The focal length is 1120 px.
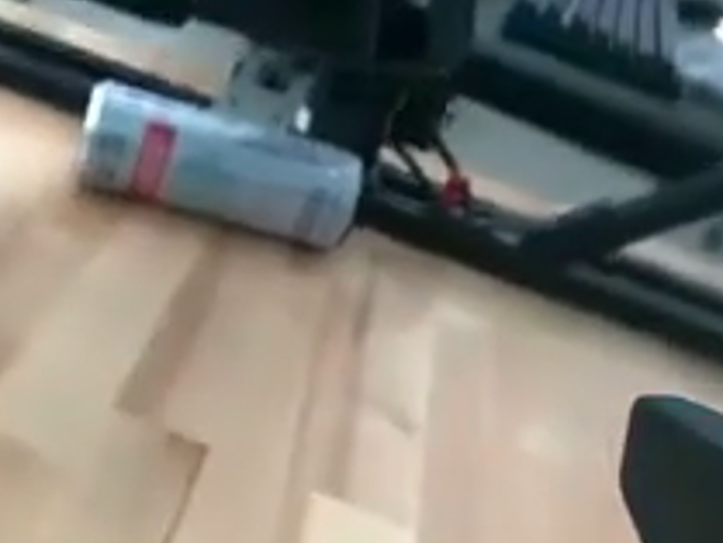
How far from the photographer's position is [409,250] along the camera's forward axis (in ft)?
2.456

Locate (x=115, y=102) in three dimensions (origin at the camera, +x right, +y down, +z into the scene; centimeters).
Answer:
(-14.0, -9.6, 62.1)

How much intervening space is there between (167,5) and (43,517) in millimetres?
240

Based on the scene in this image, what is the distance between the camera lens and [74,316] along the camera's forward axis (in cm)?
51.4

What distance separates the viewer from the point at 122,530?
0.400 metres

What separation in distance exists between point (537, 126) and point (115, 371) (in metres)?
0.661

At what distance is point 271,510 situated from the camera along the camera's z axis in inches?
17.81

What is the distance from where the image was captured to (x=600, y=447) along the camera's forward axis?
0.619 m

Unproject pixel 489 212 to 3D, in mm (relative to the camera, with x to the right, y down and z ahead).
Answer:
(79, -39, 770)

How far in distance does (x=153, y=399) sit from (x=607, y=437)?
26.3 centimetres

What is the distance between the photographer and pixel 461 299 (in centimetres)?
71.5

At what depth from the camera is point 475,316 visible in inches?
27.69

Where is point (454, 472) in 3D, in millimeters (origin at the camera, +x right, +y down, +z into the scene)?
(39, 92, 538)

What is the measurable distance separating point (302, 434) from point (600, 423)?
20.1cm

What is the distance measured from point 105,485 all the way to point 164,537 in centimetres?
3.1

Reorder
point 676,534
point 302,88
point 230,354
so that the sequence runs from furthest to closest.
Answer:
1. point 302,88
2. point 230,354
3. point 676,534

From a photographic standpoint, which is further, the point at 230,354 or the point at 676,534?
the point at 230,354

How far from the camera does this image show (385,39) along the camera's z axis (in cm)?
46.6

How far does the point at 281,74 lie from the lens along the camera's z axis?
0.728m

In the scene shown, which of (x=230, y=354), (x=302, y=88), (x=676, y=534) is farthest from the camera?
(x=302, y=88)

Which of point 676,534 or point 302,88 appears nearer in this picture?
point 676,534

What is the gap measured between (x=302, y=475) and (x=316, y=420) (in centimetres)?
4.8
